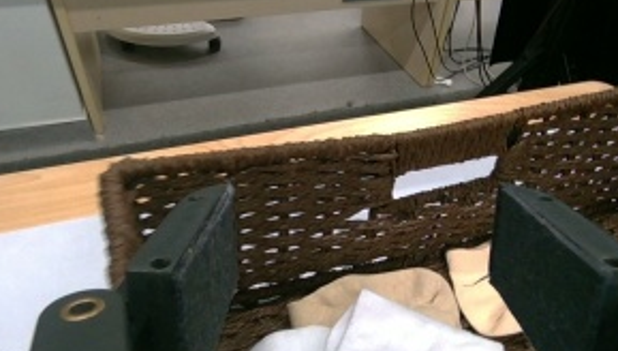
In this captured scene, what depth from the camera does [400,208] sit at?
287mm

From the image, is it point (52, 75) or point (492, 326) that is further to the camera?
point (52, 75)

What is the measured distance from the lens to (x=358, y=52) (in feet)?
6.384

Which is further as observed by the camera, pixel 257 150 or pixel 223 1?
pixel 223 1

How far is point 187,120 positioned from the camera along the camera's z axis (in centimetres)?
151.8

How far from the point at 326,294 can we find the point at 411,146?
0.104 metres

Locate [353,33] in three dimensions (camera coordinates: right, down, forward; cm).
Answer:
(20.2, -63.4, 209.3)

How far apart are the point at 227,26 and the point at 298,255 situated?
197.3 centimetres

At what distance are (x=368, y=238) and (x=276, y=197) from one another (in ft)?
0.230

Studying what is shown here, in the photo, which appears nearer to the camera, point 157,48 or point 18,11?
point 18,11

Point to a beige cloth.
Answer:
(388, 294)

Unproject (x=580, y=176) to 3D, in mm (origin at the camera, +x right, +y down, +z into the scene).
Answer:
(197, 1, 331)

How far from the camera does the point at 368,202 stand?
0.275 m

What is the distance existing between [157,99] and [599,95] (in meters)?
1.514

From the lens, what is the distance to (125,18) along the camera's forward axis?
129.2 centimetres

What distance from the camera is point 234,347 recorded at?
0.874 ft

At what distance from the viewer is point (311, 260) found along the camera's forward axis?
11.33 inches

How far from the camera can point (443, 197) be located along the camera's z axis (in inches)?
11.67
